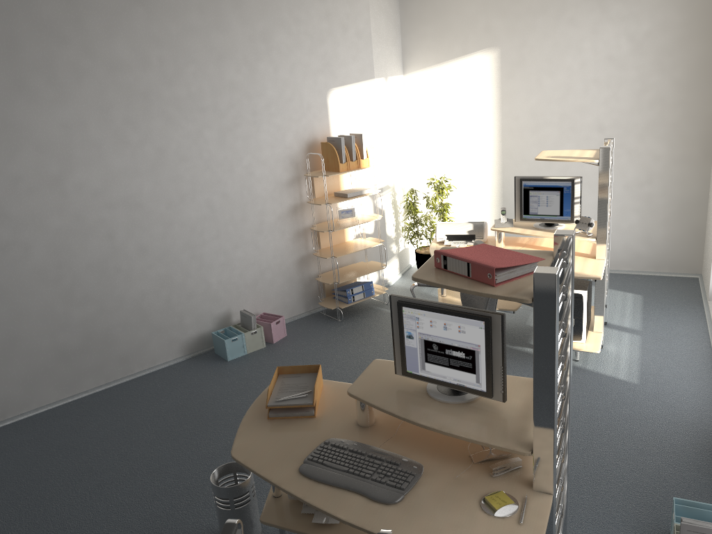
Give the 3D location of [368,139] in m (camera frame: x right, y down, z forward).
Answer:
(0.13, -1.27, 6.12)

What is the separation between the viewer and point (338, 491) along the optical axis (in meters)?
2.32

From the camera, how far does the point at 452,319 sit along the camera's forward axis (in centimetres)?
245

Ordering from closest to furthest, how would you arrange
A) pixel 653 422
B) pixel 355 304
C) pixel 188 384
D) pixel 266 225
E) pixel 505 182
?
pixel 653 422 < pixel 188 384 < pixel 266 225 < pixel 355 304 < pixel 505 182

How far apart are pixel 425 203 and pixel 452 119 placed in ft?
3.23

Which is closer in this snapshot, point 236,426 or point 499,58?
point 236,426

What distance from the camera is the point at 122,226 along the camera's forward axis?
15.6ft

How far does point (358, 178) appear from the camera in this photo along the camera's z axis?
612 centimetres

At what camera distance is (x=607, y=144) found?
15.7 ft

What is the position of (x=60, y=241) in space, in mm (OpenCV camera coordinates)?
(-2163, -186, 4508)

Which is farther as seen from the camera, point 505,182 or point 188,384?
point 505,182

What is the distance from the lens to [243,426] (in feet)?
9.24

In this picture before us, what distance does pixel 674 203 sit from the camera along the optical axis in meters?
5.99

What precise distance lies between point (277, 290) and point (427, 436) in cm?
336

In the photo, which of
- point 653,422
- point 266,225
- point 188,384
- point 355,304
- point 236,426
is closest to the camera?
point 653,422

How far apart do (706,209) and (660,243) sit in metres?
0.51

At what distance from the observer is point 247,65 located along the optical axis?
5.17 meters

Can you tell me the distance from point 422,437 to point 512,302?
275cm

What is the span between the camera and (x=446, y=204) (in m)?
6.50

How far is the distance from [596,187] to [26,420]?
5.49 meters

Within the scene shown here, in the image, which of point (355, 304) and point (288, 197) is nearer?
point (288, 197)

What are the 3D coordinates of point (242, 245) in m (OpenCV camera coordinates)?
(-1.01, -0.19, 5.45)

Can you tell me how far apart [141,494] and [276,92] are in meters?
3.40
